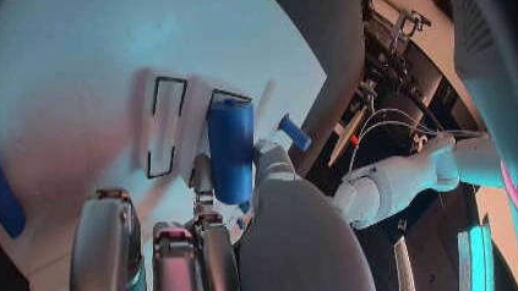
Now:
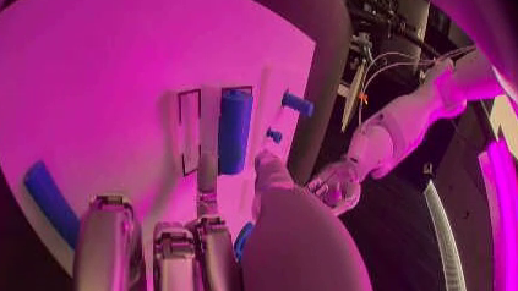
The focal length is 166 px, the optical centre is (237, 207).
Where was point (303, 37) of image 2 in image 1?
[315, 62]
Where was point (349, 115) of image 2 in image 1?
[339, 155]
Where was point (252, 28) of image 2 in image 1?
[266, 32]
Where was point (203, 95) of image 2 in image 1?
[191, 91]
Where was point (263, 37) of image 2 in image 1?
[276, 47]
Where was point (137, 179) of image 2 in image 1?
[92, 168]
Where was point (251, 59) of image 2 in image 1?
[257, 66]
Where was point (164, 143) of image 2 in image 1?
[131, 134]
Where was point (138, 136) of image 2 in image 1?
[100, 117]
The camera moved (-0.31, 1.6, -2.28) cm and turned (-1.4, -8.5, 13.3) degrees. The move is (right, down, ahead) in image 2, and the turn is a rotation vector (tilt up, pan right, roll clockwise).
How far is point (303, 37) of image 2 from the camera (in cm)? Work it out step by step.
Match in image 1: (315, 62)
Lens distortion: too large to triangulate
Depth ≈ 19.1 cm
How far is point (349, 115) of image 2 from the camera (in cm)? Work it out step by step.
Match in image 1: (339, 155)
Lens distortion: too large to triangulate
Depth ≈ 114.6 cm
